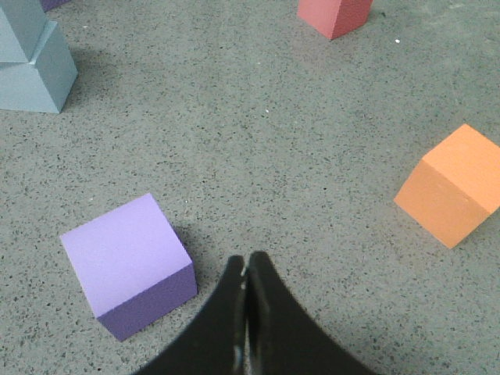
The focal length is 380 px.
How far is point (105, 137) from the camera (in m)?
0.361
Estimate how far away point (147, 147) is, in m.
0.357
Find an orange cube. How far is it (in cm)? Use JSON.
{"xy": [452, 187], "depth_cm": 28.1}
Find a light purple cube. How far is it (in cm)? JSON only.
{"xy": [129, 265], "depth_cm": 23.3}
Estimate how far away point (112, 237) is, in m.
0.242
